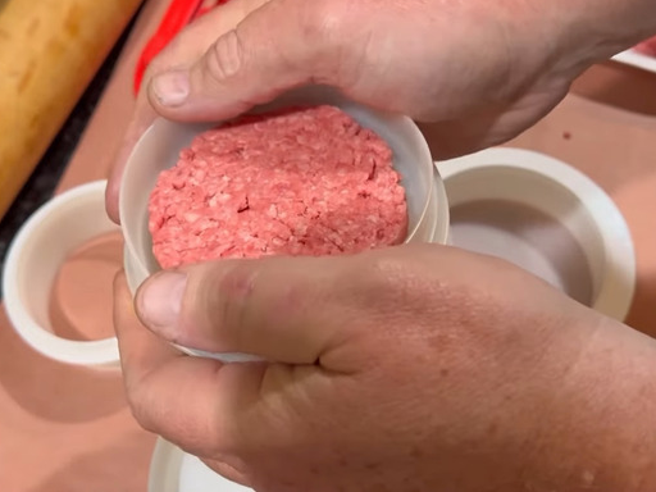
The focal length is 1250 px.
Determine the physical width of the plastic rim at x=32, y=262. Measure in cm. About 7.1 centimetres.
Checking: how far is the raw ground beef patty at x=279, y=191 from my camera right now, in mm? I'd say 431 millimetres.
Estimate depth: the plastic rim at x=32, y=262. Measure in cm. About 57.4 centimetres.
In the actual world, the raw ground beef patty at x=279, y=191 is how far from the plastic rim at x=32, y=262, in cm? About 18.9 centimetres apart.
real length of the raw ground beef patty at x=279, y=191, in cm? 8.7 centimetres end to end.
